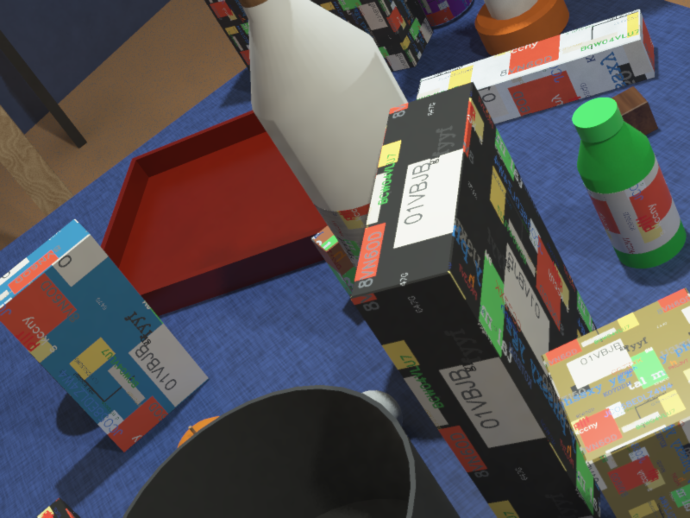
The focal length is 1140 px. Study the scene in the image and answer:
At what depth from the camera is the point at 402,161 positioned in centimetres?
62.2

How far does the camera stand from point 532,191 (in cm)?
91.6

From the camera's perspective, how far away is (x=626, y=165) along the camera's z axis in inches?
29.16

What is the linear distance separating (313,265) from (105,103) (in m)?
2.84

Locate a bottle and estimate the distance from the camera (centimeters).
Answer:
(626, 186), 74.8 centimeters

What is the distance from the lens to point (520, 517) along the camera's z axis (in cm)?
66.1

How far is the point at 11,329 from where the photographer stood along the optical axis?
83.8 cm

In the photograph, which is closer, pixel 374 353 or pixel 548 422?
pixel 548 422

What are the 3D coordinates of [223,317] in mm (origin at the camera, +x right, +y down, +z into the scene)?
(-106, 51, 994)

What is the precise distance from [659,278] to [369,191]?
8.52 inches

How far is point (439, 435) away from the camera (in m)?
0.77

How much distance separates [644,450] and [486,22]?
70.2 cm

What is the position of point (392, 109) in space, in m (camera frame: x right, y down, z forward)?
(0.028, -0.088, 0.668)

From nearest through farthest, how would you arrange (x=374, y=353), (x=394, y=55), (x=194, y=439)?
1. (x=194, y=439)
2. (x=374, y=353)
3. (x=394, y=55)

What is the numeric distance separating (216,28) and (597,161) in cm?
308.4

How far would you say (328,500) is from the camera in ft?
2.49

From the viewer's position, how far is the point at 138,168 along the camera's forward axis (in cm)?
123.4

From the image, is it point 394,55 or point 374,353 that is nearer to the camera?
point 374,353
